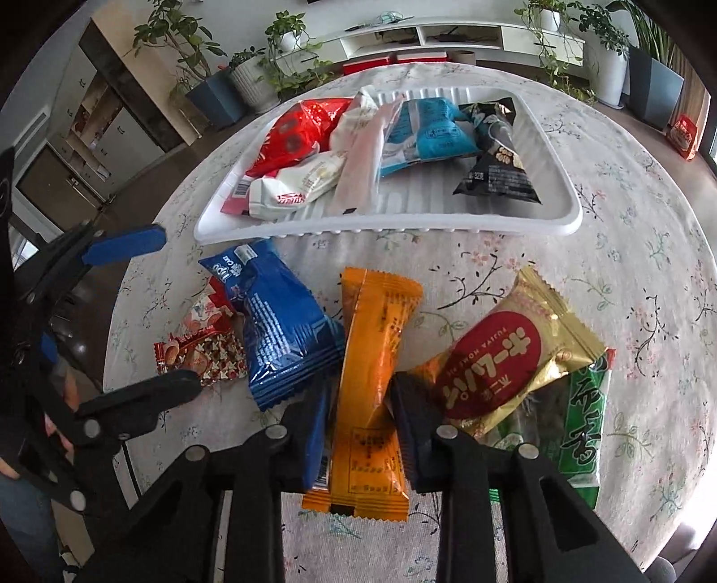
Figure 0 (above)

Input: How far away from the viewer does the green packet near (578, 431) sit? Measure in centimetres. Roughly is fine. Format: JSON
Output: {"estimate_cm": 8}
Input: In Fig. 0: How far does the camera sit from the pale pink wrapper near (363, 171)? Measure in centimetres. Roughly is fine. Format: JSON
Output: {"estimate_cm": 17}
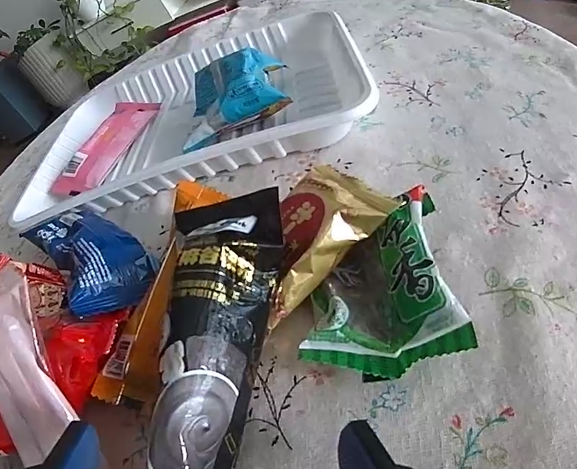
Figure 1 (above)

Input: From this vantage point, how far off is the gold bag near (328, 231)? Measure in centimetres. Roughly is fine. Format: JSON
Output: {"estimate_cm": 15}
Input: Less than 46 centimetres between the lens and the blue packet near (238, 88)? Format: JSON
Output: {"estimate": true}
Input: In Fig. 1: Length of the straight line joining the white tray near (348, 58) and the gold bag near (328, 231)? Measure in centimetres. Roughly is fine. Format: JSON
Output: {"estimate_cm": 16}
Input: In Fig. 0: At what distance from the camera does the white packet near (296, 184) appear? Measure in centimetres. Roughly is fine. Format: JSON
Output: {"estimate_cm": 18}
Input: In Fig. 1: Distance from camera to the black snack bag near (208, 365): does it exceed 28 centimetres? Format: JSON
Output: {"estimate": false}
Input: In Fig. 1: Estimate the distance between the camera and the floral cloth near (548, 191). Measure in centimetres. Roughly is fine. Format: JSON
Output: {"estimate_cm": 17}
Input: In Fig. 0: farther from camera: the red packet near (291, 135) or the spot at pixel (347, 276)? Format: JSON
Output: {"estimate": "red packet near (291, 135)"}
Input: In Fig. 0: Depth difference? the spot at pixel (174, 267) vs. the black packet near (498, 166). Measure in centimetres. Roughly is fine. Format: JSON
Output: {"estimate_cm": 11}
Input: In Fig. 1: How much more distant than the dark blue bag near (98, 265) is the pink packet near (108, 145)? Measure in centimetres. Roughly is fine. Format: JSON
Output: {"estimate_cm": 13}
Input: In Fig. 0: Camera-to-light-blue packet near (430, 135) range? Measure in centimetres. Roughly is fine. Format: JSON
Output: {"estimate_cm": 15}
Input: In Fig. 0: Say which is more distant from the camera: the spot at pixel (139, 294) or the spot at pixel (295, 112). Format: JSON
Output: {"estimate": "spot at pixel (139, 294)"}
